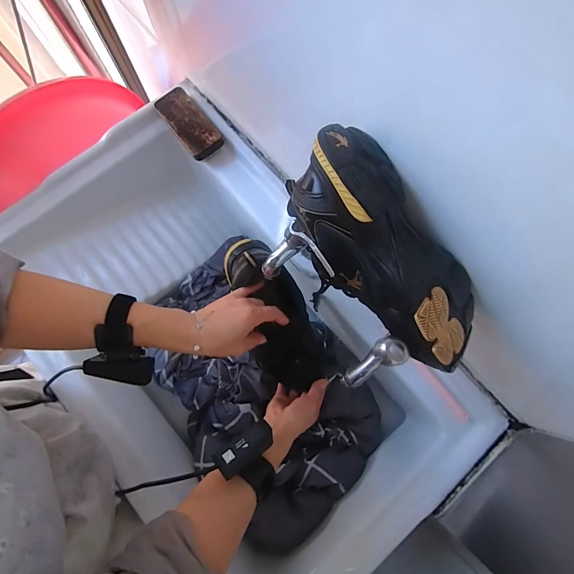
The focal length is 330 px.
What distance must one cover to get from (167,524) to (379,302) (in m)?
0.295

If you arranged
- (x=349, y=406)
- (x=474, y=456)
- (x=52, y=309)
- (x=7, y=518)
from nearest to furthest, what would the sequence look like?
(x=7, y=518) < (x=52, y=309) < (x=474, y=456) < (x=349, y=406)

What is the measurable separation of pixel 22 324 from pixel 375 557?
21.22 inches

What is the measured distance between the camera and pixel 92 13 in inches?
29.18

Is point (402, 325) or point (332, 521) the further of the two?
point (332, 521)

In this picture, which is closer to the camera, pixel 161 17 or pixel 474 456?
pixel 474 456

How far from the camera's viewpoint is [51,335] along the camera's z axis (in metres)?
0.322

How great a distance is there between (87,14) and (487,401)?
112.7 centimetres

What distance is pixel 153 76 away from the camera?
888 millimetres

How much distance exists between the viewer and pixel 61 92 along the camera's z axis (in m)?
0.657

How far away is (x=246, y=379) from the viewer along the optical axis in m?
0.576

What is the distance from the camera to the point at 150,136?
24.35 inches

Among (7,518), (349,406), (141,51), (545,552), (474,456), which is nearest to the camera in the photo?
(7,518)

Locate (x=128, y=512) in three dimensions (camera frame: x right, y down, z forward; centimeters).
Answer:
(-22.3, 31.8, 46.0)

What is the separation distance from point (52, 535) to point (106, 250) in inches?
19.98

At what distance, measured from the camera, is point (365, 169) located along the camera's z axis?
11.63 inches

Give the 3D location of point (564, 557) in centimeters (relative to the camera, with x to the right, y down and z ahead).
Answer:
(31.1, 30.2, 36.5)

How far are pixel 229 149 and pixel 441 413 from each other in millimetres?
576

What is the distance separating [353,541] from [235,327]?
14.87 inches

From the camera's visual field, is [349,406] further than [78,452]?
Yes

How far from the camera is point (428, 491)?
18.93 inches

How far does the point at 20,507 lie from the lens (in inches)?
9.68

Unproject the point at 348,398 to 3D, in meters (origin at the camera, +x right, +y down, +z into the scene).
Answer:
(0.113, 0.204, 0.600)
